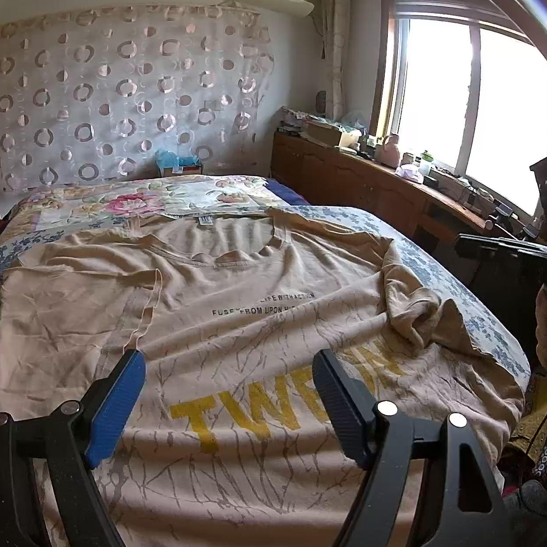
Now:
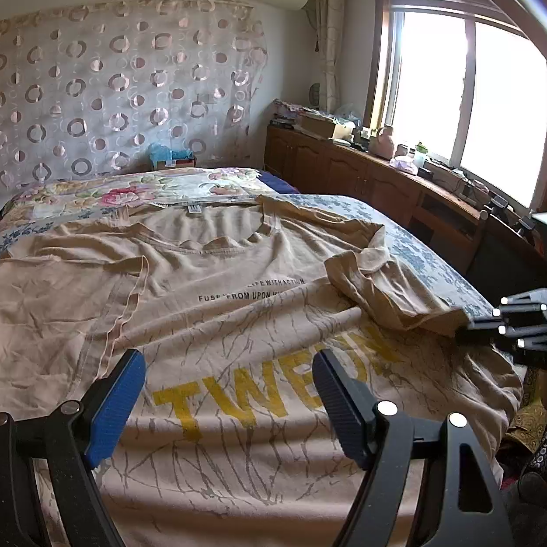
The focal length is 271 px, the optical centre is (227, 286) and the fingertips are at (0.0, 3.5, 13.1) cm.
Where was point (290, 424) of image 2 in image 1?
[302, 436]
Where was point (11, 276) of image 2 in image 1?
[22, 285]
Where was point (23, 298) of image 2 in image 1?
[36, 309]
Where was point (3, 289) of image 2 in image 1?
[15, 299]
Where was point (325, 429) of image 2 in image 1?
[335, 441]
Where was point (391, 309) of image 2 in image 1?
[400, 324]
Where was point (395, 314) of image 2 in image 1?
[403, 328]
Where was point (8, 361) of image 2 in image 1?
[23, 373]
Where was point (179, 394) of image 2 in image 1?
[195, 408]
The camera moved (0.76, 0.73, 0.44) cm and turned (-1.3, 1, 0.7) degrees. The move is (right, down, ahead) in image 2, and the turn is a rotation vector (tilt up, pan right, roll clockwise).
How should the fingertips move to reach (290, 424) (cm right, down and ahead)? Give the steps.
Match in image 1: (302, 436)
Lens distortion: too large to triangulate
Estimated depth ≈ 13.9 cm
Right of the camera ≈ 3.6 cm
Down from the camera ≈ 8.0 cm
Offset = (right, down, depth) - fingertips = (3.6, 8.0, 13.9) - (0.0, 3.5, 13.1) = (3.6, 4.5, 0.8) cm
Between the fingers? no
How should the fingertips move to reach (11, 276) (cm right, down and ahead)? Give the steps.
Match in image 1: (22, 285)
Lens distortion: too large to triangulate
Estimated depth ≈ 20.6 cm
Right of the camera ≈ -21.6 cm
Down from the camera ≈ -1.0 cm
Offset = (right, down, depth) - fingertips = (-21.6, -1.0, 20.6) - (0.0, 3.5, 13.1) = (-21.6, -4.5, 7.5) cm
Between the fingers? no
